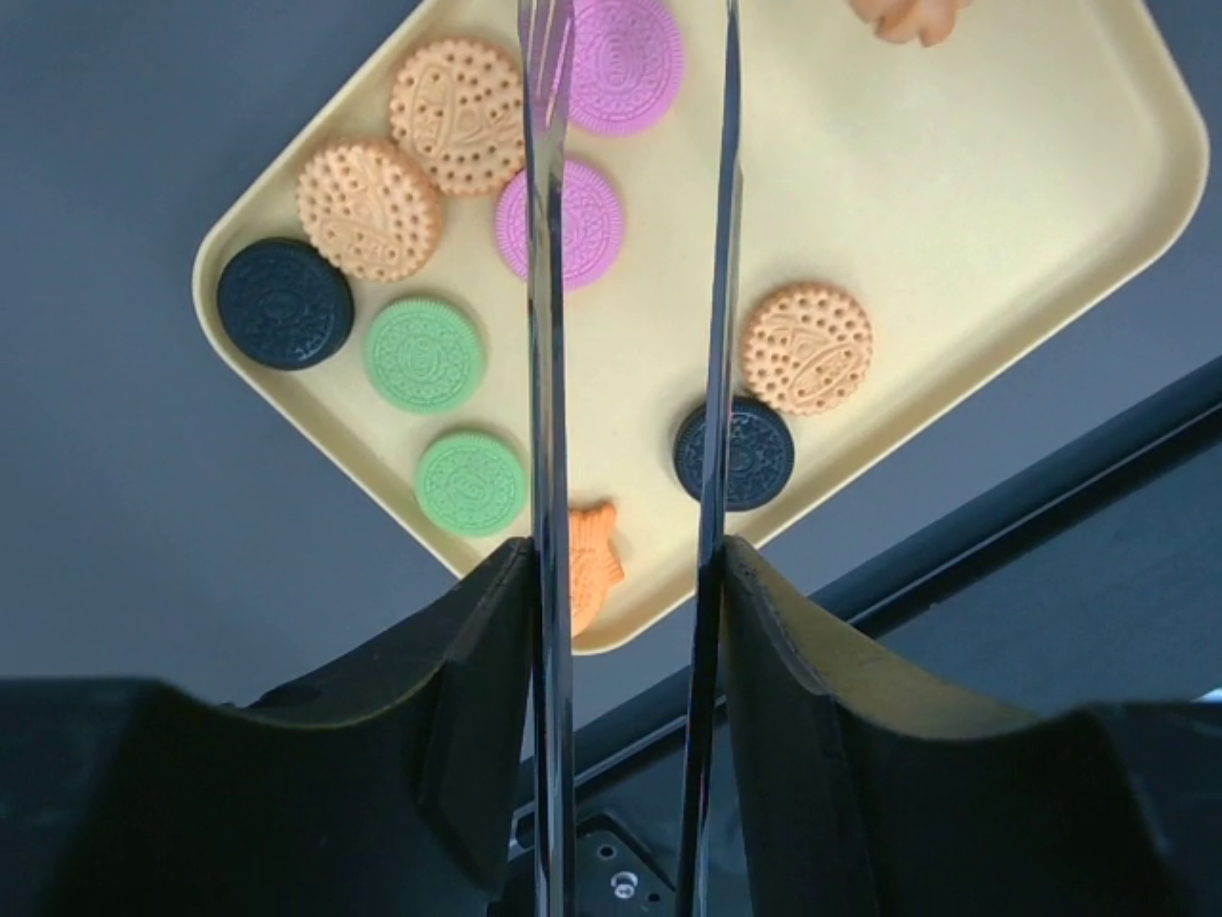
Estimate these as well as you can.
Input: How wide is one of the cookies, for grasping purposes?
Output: roughly 4.3cm
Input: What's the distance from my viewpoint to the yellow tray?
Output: roughly 26.4cm
